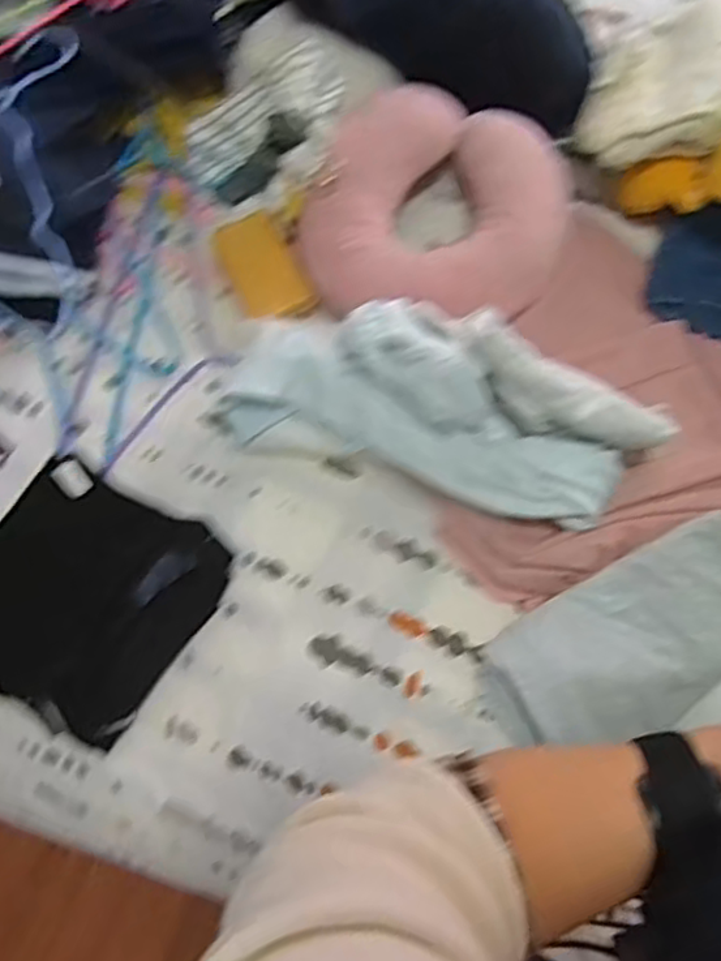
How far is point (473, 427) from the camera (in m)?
0.66
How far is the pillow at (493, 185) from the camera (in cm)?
80.6
